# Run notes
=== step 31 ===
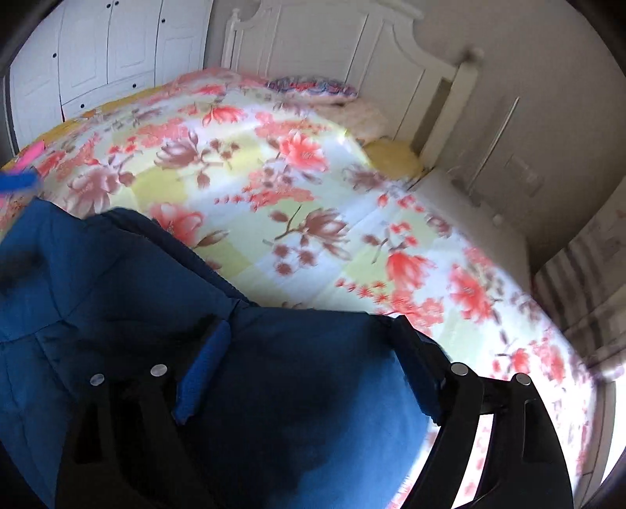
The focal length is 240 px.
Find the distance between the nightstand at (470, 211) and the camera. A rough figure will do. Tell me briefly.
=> About 64 centimetres.
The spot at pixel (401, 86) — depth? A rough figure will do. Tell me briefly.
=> Estimated at 77 centimetres.
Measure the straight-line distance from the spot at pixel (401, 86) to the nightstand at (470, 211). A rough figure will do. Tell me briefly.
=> About 59 centimetres, straight-line.
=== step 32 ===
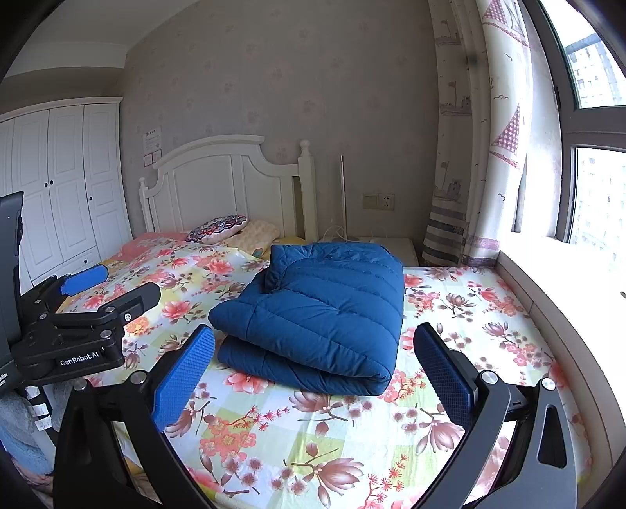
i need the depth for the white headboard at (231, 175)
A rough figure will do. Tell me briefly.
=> Depth: 143 centimetres.
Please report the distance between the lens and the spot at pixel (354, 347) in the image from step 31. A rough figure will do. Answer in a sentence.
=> That's 11 centimetres.
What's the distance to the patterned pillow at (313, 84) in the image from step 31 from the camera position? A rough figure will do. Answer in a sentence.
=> I'd say 69 centimetres.
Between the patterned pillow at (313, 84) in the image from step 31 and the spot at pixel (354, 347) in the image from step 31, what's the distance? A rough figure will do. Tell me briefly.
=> Around 88 centimetres, point to point.
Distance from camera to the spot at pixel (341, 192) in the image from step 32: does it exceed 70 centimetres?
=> yes
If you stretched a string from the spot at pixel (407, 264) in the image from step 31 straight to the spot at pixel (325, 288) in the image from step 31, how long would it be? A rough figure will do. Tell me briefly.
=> About 9 centimetres.
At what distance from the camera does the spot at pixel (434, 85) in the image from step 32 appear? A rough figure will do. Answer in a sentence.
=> The spot at pixel (434, 85) in the image from step 32 sits about 93 centimetres away.
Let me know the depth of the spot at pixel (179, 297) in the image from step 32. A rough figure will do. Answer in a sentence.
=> I'd estimate 56 centimetres.
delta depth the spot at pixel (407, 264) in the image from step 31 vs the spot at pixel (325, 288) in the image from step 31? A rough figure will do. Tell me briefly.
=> by 4 centimetres
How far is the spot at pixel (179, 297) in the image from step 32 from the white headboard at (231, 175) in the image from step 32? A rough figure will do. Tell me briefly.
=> Roughly 109 centimetres in a straight line.
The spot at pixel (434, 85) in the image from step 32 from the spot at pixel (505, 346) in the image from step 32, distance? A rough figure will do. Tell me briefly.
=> 129 centimetres or so.
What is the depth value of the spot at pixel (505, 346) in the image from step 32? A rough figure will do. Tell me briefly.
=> 31 centimetres from the camera.
